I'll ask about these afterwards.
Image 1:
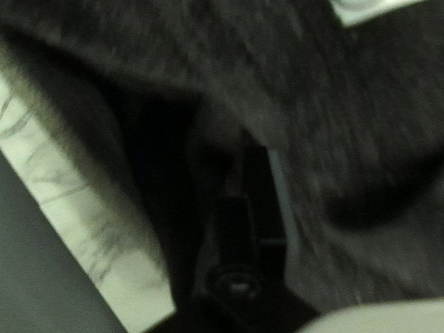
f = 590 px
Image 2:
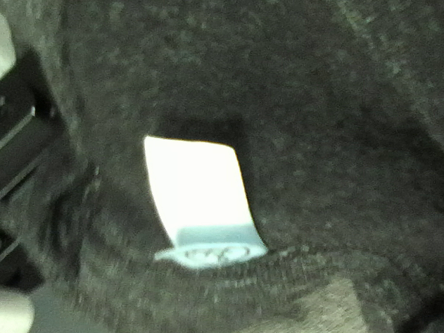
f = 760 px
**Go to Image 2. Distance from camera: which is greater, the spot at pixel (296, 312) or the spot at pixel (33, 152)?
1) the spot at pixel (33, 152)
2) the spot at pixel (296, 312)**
2) the spot at pixel (296, 312)

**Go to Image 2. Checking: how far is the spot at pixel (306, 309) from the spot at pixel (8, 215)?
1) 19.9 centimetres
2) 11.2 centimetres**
1) 19.9 centimetres

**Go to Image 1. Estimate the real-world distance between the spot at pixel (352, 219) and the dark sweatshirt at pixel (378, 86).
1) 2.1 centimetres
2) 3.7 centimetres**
2) 3.7 centimetres

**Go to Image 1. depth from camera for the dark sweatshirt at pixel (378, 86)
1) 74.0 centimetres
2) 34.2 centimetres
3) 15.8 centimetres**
3) 15.8 centimetres

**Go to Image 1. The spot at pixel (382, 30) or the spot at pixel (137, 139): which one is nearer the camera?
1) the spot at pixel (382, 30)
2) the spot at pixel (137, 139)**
1) the spot at pixel (382, 30)

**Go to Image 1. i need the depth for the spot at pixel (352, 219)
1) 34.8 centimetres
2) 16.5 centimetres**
2) 16.5 centimetres

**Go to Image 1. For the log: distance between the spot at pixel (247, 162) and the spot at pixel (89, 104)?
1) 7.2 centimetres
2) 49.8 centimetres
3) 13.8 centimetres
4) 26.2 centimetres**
1) 7.2 centimetres

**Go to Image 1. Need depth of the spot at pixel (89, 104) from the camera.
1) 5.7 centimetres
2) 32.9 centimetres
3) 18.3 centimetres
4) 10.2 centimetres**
3) 18.3 centimetres

